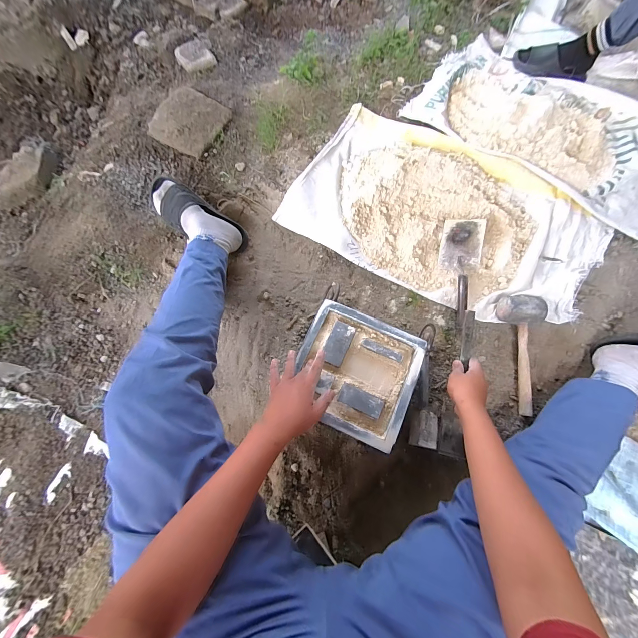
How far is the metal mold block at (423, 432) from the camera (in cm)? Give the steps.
Edge pixels: (424, 408), (424, 448)
Actual size ≈ 9.1 cm
Apparent size = 448 - 408 = 40 px
Focal length ≈ 290 px
Distance from the camera = focal length · actual size / apparent size = 290 · 9.1 / 40 = 66.0 cm
